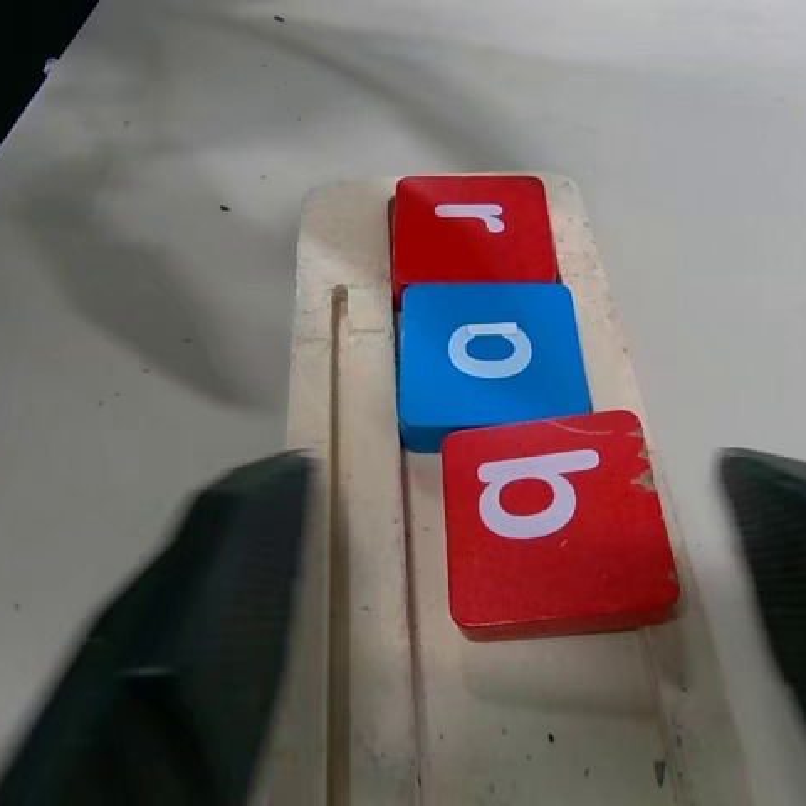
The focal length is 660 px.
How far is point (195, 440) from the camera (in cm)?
11.2
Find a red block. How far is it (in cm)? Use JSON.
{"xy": [556, 533], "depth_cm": 9.1}
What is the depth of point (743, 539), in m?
0.092
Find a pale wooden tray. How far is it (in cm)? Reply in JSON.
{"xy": [400, 712], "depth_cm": 8.6}
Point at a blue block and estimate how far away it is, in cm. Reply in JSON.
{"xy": [489, 351], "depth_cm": 11.2}
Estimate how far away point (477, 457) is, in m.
0.098
